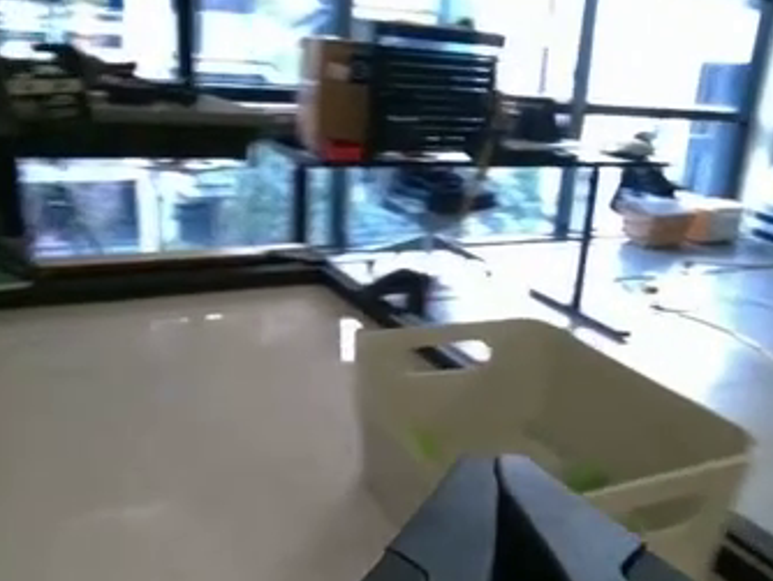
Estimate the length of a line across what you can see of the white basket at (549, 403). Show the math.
True size: about 19.3 cm
Edge pixels: (359, 401), (744, 473)
Size in the image = sqrt((744 - 359)^2 + (473 - 401)^2) = 392 px
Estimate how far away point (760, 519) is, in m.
1.963
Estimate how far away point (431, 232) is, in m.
3.836
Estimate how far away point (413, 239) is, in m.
3.936
